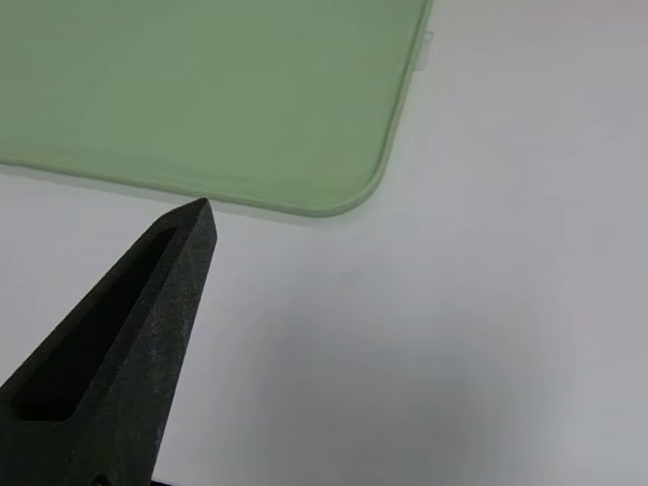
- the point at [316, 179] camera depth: 35.8 cm.
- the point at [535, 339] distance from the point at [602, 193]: 8.8 cm.
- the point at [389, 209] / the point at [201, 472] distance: 15.7 cm.
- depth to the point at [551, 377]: 29.1 cm.
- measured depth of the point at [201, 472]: 30.6 cm.
